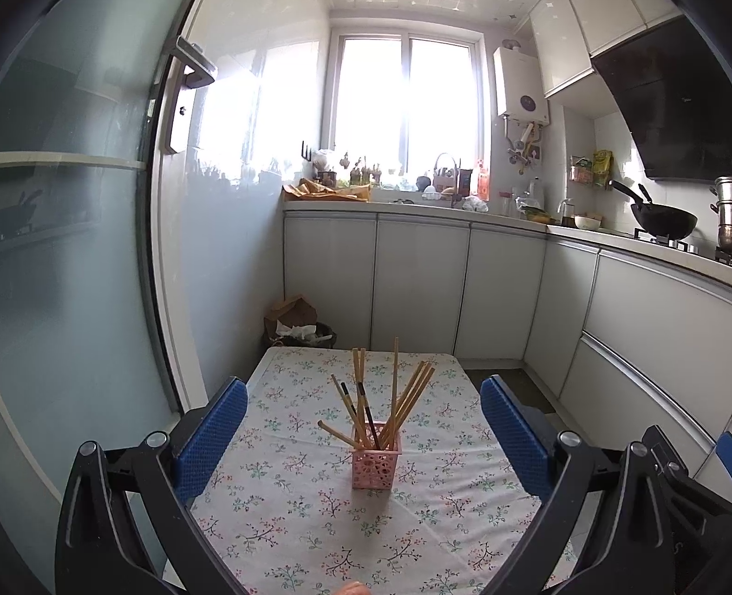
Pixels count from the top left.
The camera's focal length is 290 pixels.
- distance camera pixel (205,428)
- About 74mm
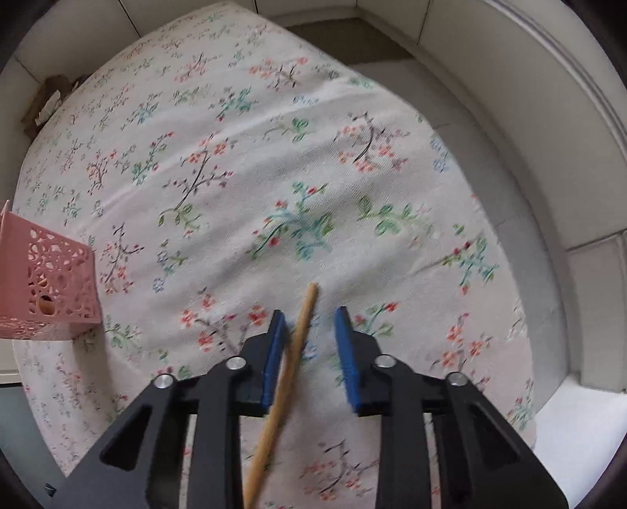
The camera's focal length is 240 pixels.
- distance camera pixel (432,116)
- About 499mm
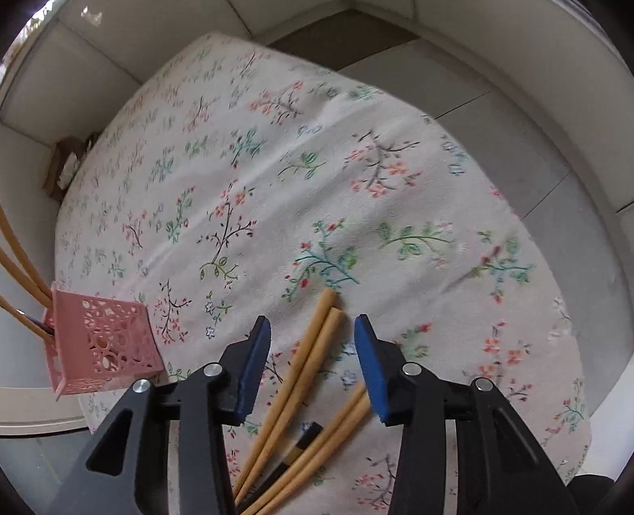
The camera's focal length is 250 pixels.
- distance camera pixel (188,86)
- About 241mm
